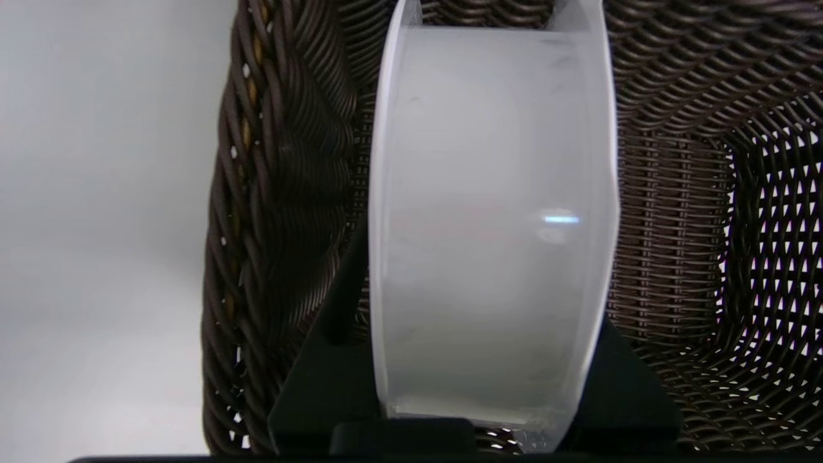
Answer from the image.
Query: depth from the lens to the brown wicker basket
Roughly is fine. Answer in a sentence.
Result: By my estimate, the brown wicker basket is 25 centimeters from the camera.
